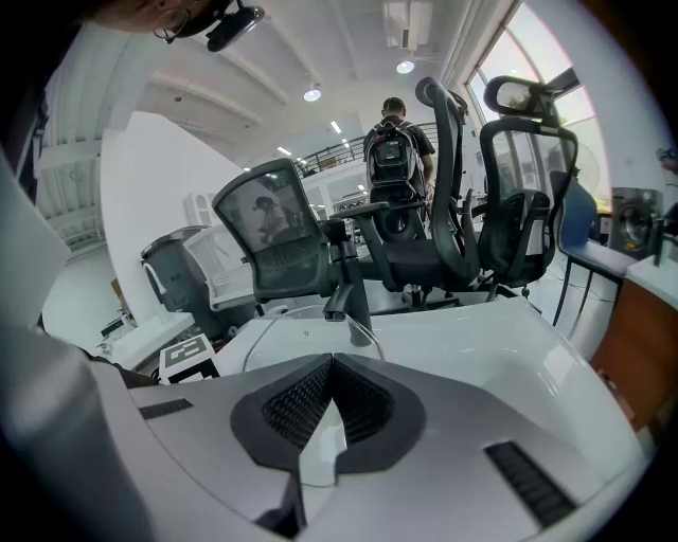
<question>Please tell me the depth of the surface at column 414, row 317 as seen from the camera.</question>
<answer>Its depth is about 11.5 inches.</answer>
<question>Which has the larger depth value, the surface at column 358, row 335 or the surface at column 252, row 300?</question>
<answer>It would be the surface at column 252, row 300.</answer>
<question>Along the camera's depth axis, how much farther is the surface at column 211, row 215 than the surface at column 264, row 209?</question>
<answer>It's 62.0 inches deeper.</answer>
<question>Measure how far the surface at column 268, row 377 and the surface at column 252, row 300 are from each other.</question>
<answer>Straight line: 41.1 inches.</answer>
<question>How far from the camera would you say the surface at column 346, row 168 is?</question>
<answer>I'd say 205.3 inches.</answer>
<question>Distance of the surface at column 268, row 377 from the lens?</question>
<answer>It's roughly 2.8 inches from the lens.</answer>
